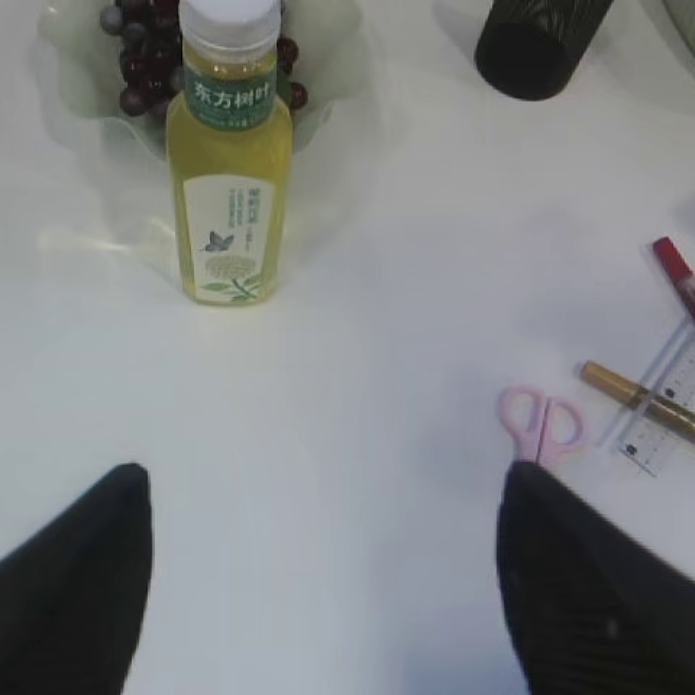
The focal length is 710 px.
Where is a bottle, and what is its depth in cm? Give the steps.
Location: (230, 126)
Edge pixels: (167, 152), (291, 152)
Size in the image = 291 - 167 = 124 px
Real size ~ 5.9 cm
Distance = focal length * real size / size in the image = 710 * 5.9 / 124 = 33.8 cm
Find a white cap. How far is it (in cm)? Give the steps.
Location: (217, 28)
Edge pixels: (181, 27), (280, 27)
Size in the image = 280 - 181 = 99 px
Real size ~ 3.9 cm
Distance = focal length * real size / size in the image = 710 * 3.9 / 99 = 28.0 cm
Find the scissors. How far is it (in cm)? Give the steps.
Location: (536, 442)
Edge pixels: (527, 385), (559, 455)
Size in the image = sqrt((559 - 527)**2 + (455 - 385)**2) = 77 px
Real size ~ 4.6 cm
Distance = focal length * real size / size in the image = 710 * 4.6 / 77 = 42.4 cm
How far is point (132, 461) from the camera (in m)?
0.396
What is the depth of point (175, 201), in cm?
36.4
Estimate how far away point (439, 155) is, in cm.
52.7
